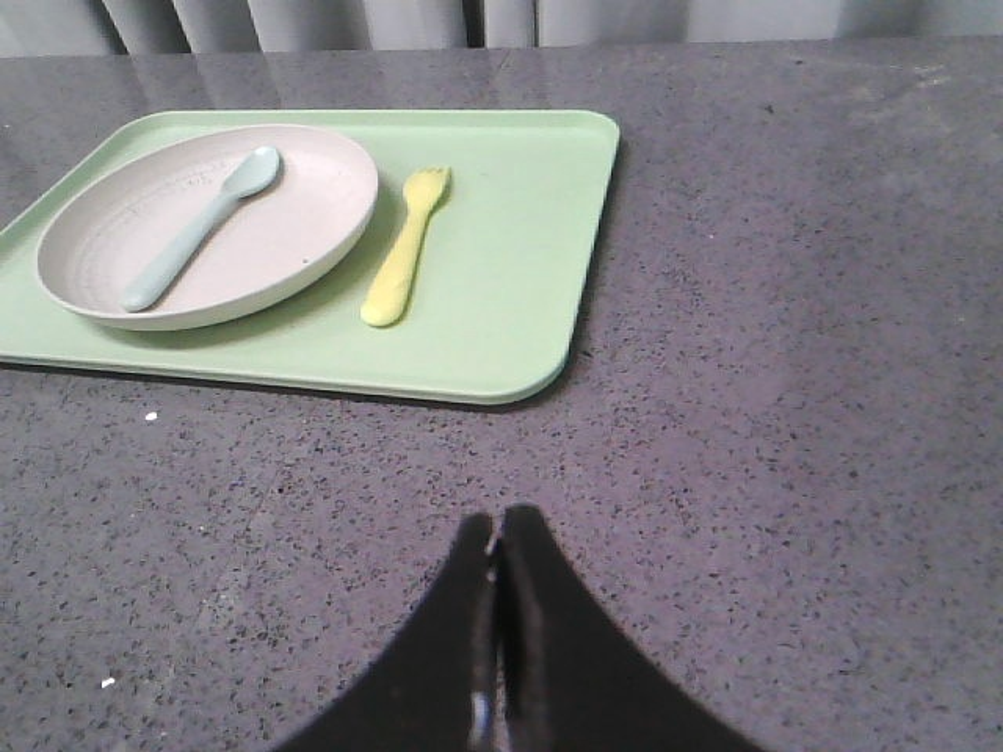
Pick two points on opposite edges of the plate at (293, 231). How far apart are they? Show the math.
Real size ≈ 19.2 cm
Opposite edges: (43, 285), (376, 174)
Size in pixels = √((376 − 43)² + (285 − 174)²) = 351 px
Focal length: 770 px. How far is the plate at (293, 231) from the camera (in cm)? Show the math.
Distance = focal length × real size ÷ size in pixels = 770 × 19.2 ÷ 351 = 42.1 cm
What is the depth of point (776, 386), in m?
0.341
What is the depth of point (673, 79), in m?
0.569
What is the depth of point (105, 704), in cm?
27.2
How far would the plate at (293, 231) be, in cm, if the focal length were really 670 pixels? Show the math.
Distance = focal length × real size ÷ size in pixels = 670 × 19.2 ÷ 351 = 36.6 cm
